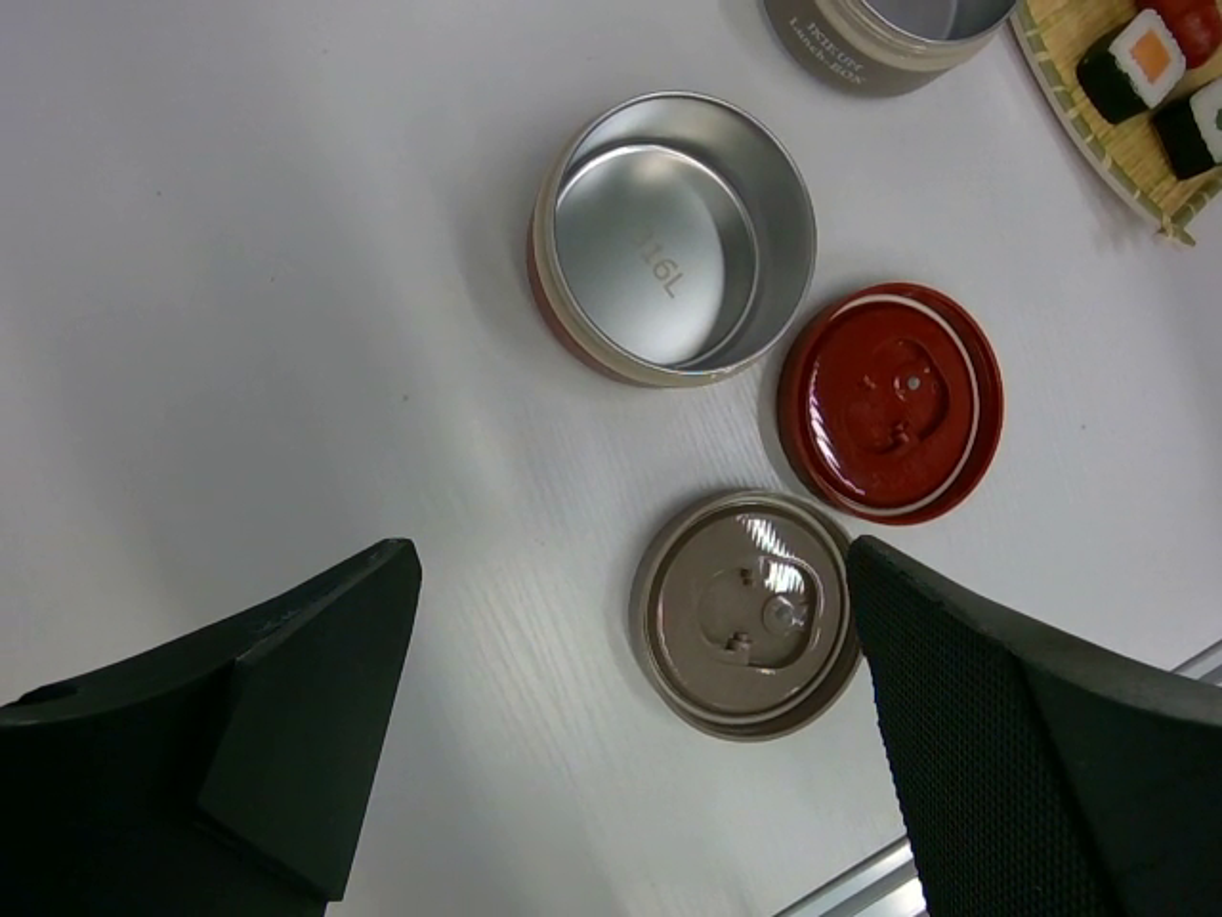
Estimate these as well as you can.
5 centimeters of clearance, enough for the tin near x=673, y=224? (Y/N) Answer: N.
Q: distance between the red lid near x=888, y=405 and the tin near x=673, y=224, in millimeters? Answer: 139 millimeters.
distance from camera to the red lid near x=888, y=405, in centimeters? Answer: 36.8 centimeters.
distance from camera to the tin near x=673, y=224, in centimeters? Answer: 33.3 centimeters.
